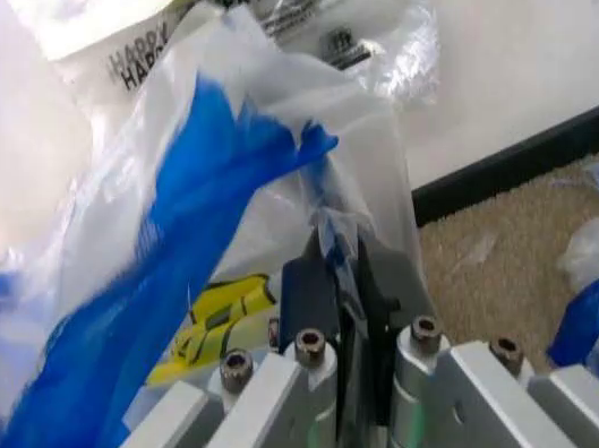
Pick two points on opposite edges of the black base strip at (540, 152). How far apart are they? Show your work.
Real span ≈ 4.6 cm
Edges: (533, 137), (549, 171)
Apparent span = √((549 − 533)² + (171 − 137)²) = 38 px
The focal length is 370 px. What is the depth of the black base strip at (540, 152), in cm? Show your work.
Distance = focal length × real span / apparent span = 370 × 4.6 / 38 = 44.8 cm
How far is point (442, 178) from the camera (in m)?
0.48
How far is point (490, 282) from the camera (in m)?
0.44
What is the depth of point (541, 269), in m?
0.42
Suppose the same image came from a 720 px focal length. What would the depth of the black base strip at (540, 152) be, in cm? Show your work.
Distance = focal length × real span / apparent span = 720 × 4.6 / 38 = 87.2 cm
